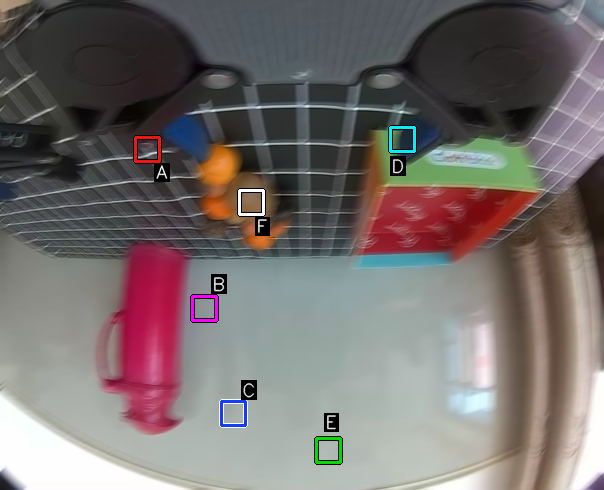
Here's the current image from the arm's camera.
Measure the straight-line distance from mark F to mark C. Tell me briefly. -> roughly 472 mm
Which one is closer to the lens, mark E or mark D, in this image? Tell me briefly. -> It's mark D.
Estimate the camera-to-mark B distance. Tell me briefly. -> 575 mm from the camera.
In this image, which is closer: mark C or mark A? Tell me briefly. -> Mark A sits closer.
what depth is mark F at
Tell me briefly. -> It's roughly 282 mm from the lens.
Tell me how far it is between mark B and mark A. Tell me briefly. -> It comes to 418 mm.
